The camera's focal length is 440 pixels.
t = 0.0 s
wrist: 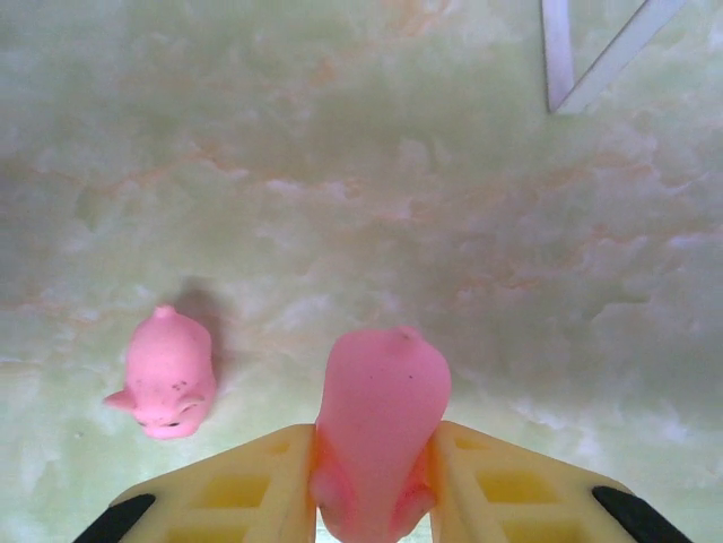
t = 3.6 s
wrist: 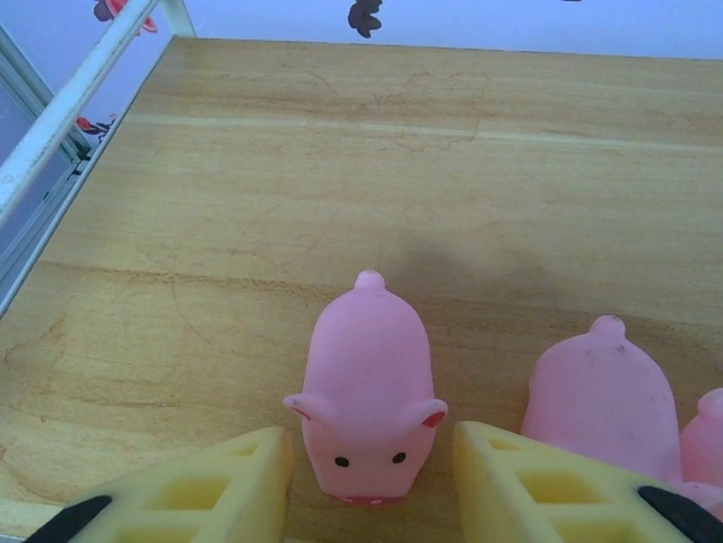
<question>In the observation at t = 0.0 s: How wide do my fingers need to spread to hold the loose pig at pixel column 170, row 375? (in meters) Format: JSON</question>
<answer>{"estimate_m": 0.035}</answer>
